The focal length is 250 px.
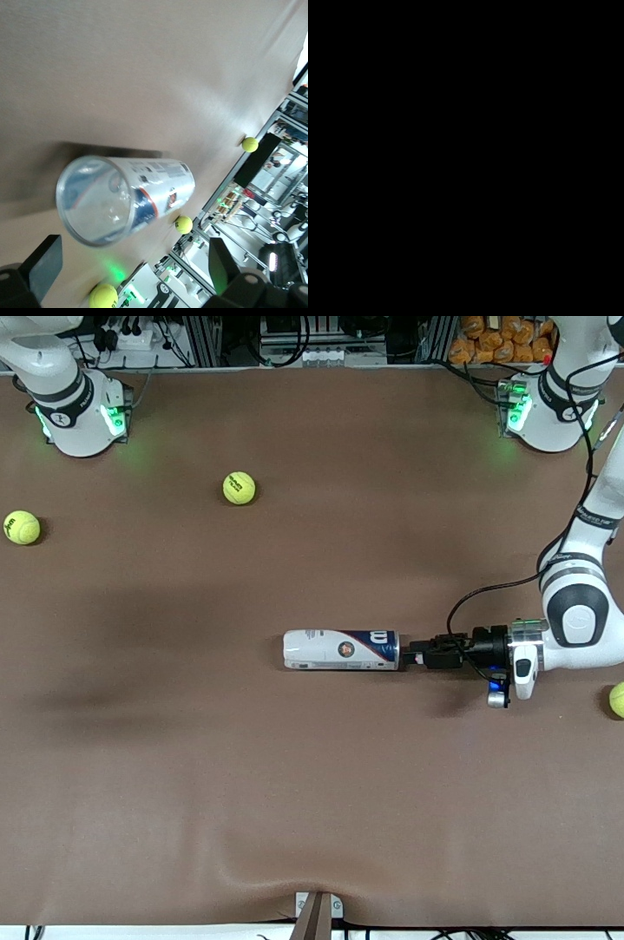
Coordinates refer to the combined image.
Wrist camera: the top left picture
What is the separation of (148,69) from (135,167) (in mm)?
91

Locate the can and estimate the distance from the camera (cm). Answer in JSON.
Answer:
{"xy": [127, 196], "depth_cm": 21.8}

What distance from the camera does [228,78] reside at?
422mm

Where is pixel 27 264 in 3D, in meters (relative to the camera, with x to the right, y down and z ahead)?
(-0.060, 0.052, 0.116)

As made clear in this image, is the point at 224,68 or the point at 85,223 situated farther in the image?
the point at 224,68

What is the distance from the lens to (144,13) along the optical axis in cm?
18.1

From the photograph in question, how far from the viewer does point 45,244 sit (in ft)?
0.441

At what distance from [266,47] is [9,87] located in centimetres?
48.8

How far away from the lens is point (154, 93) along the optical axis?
26.3cm

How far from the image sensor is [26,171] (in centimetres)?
18.4

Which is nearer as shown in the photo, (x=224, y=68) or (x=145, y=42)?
(x=145, y=42)

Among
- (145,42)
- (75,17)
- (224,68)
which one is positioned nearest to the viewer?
(75,17)

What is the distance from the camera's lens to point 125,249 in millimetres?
582

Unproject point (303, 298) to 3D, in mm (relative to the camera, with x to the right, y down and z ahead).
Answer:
(55, 53, 91)

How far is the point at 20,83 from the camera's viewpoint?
0.139 metres

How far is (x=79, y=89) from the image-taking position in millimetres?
176

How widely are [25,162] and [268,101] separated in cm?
97.5

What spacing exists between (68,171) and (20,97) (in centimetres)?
8.8
